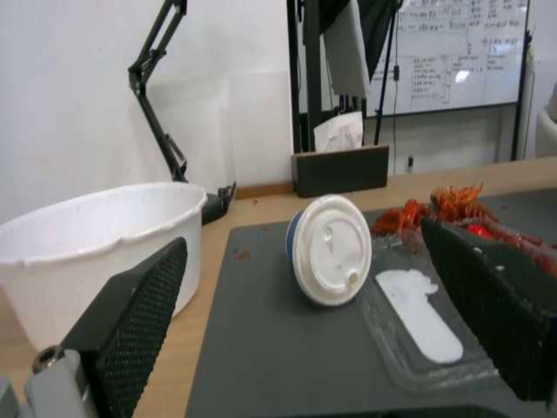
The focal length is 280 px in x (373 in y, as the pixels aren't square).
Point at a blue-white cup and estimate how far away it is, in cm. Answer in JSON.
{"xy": [330, 255], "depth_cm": 29.6}
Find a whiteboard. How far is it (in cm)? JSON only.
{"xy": [459, 52], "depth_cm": 243.5}
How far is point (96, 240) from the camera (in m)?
0.41
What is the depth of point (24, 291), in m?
0.25
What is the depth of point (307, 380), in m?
0.23
